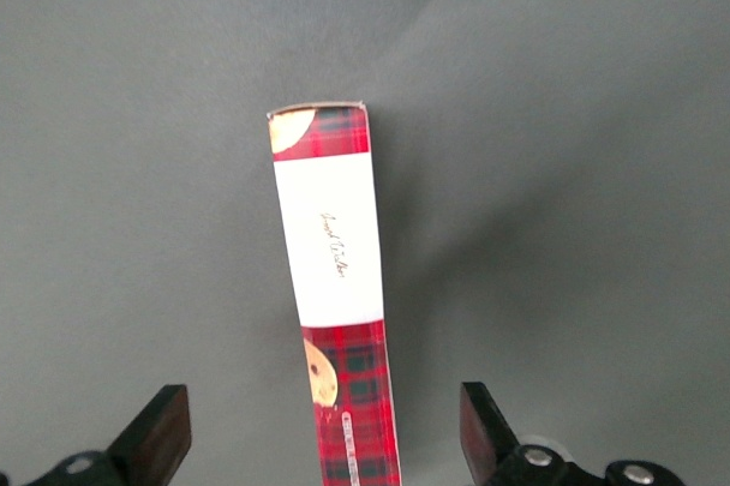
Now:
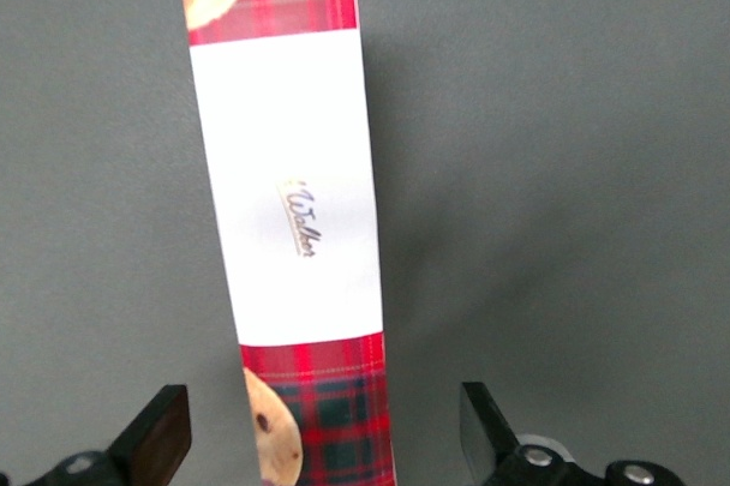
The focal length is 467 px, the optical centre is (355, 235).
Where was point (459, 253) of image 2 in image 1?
[438, 256]
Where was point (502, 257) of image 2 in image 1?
[468, 258]
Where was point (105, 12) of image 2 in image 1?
[190, 90]
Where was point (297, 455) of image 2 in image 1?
[334, 387]
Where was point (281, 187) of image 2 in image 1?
[326, 239]
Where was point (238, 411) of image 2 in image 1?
[283, 363]
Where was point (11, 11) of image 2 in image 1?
[125, 90]
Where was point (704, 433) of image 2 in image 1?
[609, 379]
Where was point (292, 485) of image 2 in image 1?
[331, 404]
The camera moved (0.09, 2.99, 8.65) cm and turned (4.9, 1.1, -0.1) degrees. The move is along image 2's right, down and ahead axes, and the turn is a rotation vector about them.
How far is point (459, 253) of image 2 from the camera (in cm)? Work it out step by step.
Same point in image 1: (438, 256)
Lens distortion: small
With the camera's turn undone = (438, 256) rotated by (-4.9, -1.1, 0.1) degrees = (429, 296)
Parallax in y = 296 - 253 = 43 px
Pixels from centre = 296 - 235 = 61 px
Depth = (focal length * move down - pixels from centre * move ahead) / parallax = (467 * 2.99 - 61 * 8.65) / 43 = (1396.33 - 527.65) / 43 = 868.68 / 43 = 20.2 cm
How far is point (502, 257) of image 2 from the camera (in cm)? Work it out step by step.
Same point in image 1: (468, 258)
Lens distortion: small
With the camera's turn undone = (468, 258) rotated by (-4.9, -1.1, 0.1) degrees = (459, 298)
Parallax in x = 459 - 502 = -43 px
Pixels from centre = 459 - 355 = 104 px
Depth = (focal length * move right - pixels from centre * move ahead) / parallax = (467 * 0.09 - 104 * 8.65) / (-43) = (42.03 - 899.6) / (-43) = -857.57 / (-43) = 19.9 cm
